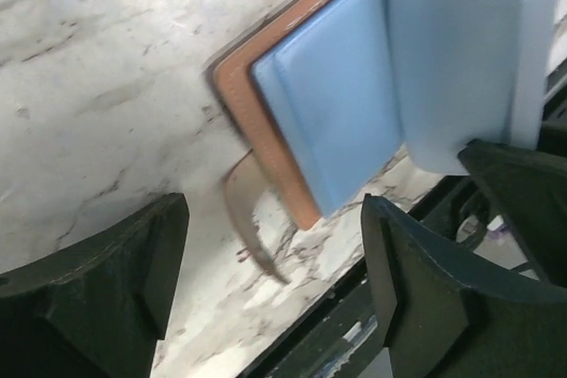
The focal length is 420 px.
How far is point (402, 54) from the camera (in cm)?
17.7
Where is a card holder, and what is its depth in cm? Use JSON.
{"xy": [426, 55], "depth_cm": 16.9}
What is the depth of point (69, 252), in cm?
9.3
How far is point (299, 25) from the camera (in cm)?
14.9
